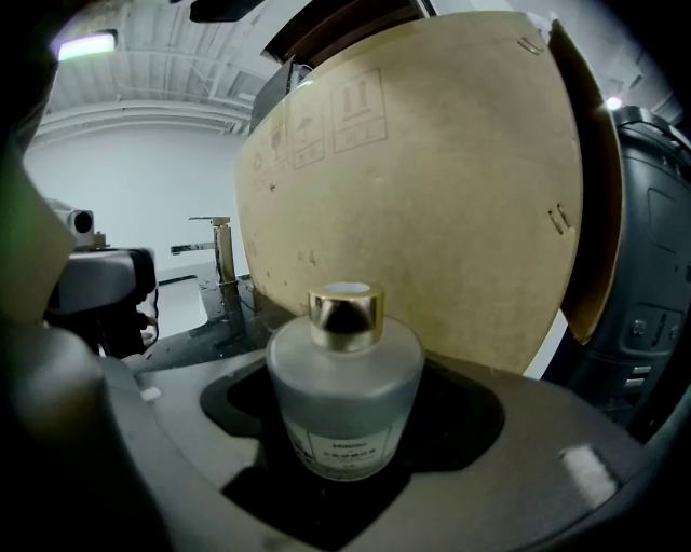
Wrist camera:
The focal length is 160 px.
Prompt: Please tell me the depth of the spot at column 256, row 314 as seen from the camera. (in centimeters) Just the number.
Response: 23.5

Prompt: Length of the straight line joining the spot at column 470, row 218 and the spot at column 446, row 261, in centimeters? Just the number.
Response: 3.2

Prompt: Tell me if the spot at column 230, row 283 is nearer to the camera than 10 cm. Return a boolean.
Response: false

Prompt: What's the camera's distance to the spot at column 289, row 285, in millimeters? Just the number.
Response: 240

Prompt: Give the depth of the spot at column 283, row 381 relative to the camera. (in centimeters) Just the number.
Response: 6.5

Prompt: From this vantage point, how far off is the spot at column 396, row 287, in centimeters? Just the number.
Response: 13.1

